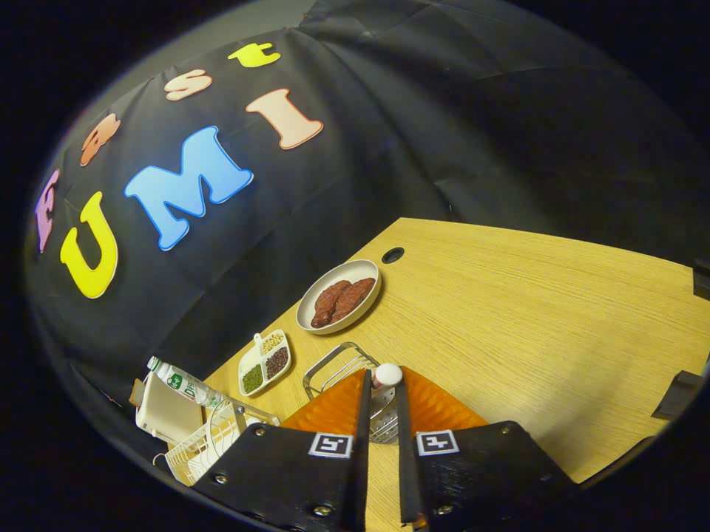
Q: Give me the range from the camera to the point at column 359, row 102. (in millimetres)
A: About 704 mm.
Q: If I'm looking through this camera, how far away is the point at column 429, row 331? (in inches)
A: About 11.5 in.
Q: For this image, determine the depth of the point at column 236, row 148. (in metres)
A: About 0.616 m.
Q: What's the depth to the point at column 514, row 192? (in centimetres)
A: About 57.1 cm.
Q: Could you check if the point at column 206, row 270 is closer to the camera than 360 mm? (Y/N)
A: N.
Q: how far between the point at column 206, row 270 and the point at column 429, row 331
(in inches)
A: About 25.0 in.
